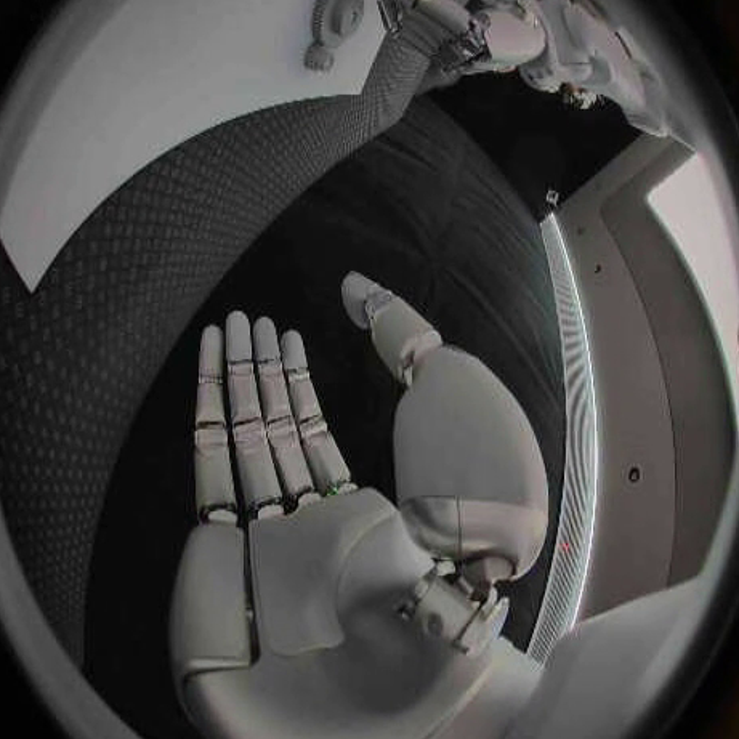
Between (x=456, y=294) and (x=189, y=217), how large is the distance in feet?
3.047

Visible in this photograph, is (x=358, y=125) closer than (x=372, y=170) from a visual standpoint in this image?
Yes

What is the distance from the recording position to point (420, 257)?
0.831m

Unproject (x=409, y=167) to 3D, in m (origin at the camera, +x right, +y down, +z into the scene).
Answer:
(0.222, -0.854, 0.948)

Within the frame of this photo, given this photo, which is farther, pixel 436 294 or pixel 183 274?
pixel 436 294

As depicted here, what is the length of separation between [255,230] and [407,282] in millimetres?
635

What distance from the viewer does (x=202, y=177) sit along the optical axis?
4.15 inches

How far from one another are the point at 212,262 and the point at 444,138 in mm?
1847

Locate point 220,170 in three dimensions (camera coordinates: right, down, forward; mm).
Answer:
(-117, -127, 118)

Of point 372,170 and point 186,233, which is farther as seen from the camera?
point 372,170

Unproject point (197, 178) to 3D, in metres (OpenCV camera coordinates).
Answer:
(-0.123, -0.111, 0.102)

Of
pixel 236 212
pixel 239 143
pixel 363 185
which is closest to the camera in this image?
pixel 239 143

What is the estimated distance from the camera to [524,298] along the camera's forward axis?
3.740ft

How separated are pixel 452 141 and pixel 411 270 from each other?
4.359 feet

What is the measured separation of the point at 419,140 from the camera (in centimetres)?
107.0

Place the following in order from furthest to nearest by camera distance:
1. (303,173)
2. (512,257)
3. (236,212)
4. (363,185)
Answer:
(512,257) > (363,185) > (303,173) > (236,212)

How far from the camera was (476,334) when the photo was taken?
87.6 cm

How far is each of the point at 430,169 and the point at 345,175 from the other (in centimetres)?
60.0

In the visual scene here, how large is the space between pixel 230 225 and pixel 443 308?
786mm

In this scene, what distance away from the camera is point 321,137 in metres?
0.221

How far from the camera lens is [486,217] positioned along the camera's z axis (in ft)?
3.816

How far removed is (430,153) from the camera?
3.539ft

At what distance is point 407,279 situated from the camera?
0.776 metres
